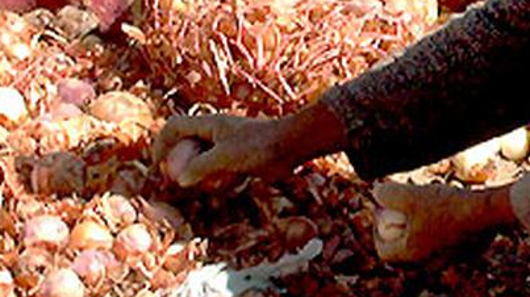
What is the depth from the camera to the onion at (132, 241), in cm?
269.7
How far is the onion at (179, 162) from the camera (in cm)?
279.9
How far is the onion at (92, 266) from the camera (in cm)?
263.9
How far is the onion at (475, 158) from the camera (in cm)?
310.9
